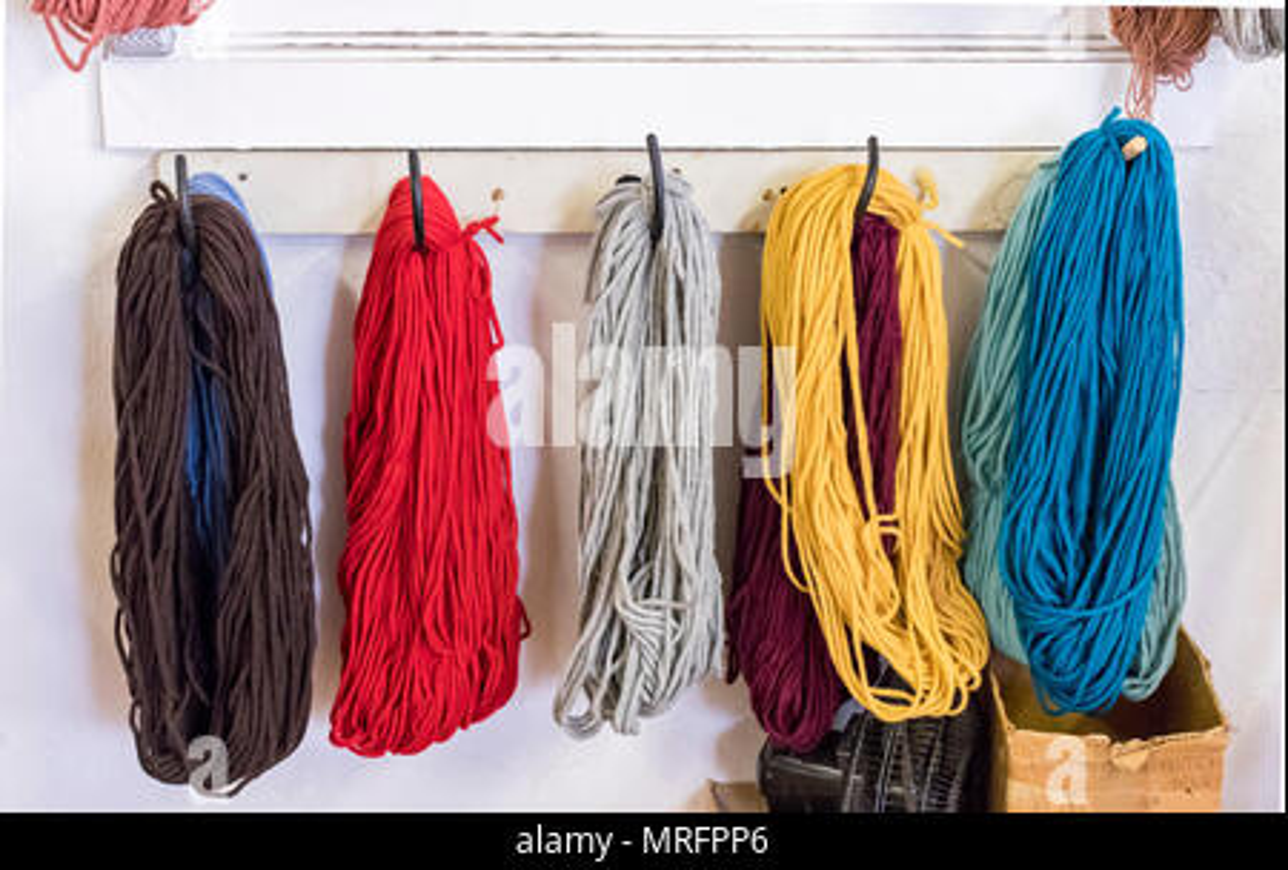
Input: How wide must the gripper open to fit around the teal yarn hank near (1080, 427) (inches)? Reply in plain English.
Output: The width of the teal yarn hank near (1080, 427) is 8 in.
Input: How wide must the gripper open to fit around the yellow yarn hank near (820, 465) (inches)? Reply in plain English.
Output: The width of the yellow yarn hank near (820, 465) is 7 in.
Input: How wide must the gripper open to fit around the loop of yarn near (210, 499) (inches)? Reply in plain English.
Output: The width of the loop of yarn near (210, 499) is 7 in.
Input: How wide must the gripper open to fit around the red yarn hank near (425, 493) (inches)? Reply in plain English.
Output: The width of the red yarn hank near (425, 493) is 6 in.
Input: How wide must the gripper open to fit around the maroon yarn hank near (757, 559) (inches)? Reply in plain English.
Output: The width of the maroon yarn hank near (757, 559) is 6 in.
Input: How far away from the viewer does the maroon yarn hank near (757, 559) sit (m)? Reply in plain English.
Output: The maroon yarn hank near (757, 559) is at a depth of 1.33 m.
